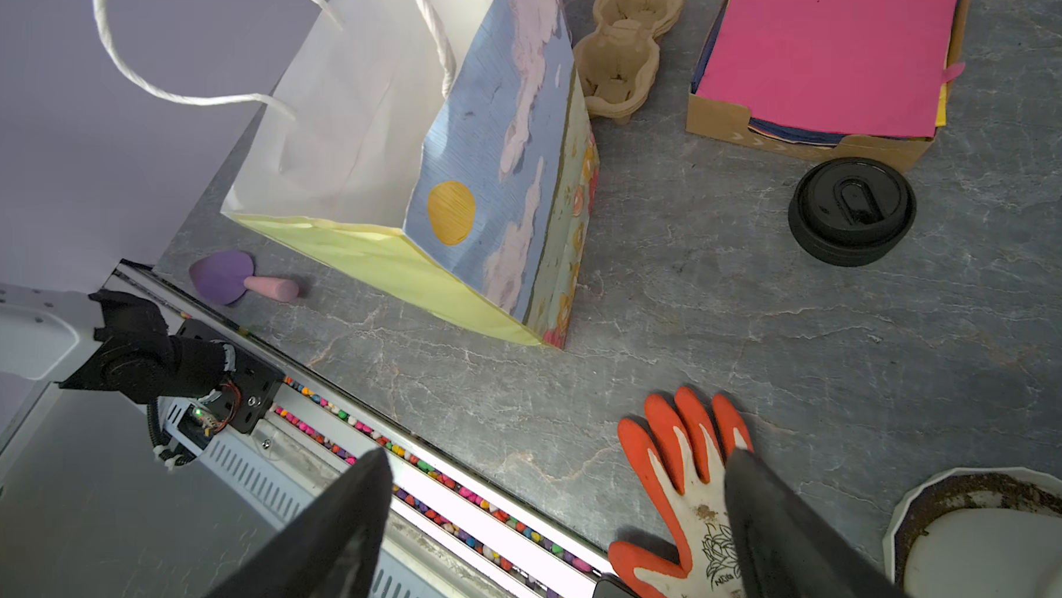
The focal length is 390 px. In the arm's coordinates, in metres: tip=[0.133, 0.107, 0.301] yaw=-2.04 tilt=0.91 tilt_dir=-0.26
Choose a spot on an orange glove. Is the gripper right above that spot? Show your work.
Orange glove: pixel (680, 469)
Spot straight below the gripper: (636, 445)
Error right in the image ≈ 0.035 m
Error up in the image ≈ -0.017 m
Image right, in the arm's axes = (cos(yaw), sin(yaw)) = (cos(-2.04), sin(-2.04)) = (-0.452, -0.892)
Image up, in the arm's axes = (-sin(yaw), cos(yaw)) = (0.892, -0.452)
Move = error right · image right + error up · image up = 0.035 · (-0.452, -0.892) + (-0.017) · (0.892, -0.452) = (-0.031, -0.024) m
Target = tip + move = (0.133, 0.107) + (-0.031, -0.024) = (0.102, 0.083) m
Distance to move = √((-0.031)² + (-0.024)²) = 0.039 m
Lined up (within 0.02 m)? 0.039 ≥ 0.02, so no
